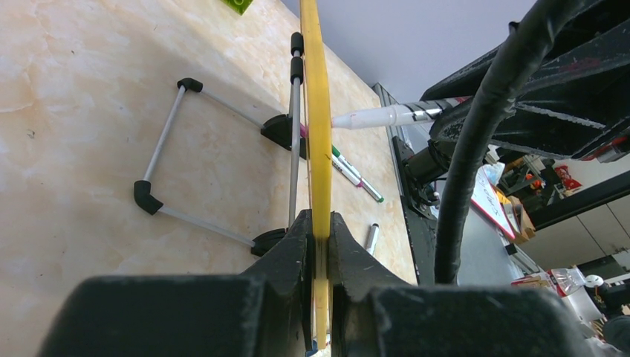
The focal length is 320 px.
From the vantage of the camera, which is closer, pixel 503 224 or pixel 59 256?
pixel 59 256

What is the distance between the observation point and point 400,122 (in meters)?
0.144

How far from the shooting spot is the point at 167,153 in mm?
260

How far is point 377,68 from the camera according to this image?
815 mm

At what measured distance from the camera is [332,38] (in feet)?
2.481

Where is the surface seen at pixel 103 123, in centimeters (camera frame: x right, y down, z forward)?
(-16.0, -4.1, 23.4)

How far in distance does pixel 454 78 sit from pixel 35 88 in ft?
0.857

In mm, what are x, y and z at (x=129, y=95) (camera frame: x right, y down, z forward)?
(-158, -69, 263)

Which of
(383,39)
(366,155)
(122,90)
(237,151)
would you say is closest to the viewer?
(122,90)

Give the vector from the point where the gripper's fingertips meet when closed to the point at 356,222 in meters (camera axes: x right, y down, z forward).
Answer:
(0.046, 0.038, 0.266)

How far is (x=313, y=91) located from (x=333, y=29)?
0.731 meters

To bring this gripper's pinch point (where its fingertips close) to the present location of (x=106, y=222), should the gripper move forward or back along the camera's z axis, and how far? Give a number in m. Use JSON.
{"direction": "forward", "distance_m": 0.052}

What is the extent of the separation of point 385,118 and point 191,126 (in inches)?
8.38

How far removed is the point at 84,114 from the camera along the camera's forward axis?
227 millimetres

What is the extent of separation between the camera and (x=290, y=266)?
0.086 metres

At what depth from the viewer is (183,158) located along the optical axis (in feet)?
0.883

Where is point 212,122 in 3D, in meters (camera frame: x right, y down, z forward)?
(-0.107, -0.056, 0.317)

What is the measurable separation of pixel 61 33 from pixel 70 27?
14 mm

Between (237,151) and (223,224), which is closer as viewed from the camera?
(223,224)

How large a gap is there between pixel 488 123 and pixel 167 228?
21.6cm

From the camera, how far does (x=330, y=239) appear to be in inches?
4.54

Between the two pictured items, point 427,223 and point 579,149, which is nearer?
point 579,149

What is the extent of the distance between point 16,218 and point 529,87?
0.260 meters

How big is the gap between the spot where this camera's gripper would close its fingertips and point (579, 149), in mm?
135

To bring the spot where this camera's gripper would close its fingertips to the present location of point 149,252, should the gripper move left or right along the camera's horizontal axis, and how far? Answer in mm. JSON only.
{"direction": "left", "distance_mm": 113}

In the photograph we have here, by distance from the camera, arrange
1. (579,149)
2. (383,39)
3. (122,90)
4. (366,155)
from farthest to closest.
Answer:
(383,39) → (366,155) → (122,90) → (579,149)

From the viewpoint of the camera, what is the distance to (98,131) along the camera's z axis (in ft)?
0.747
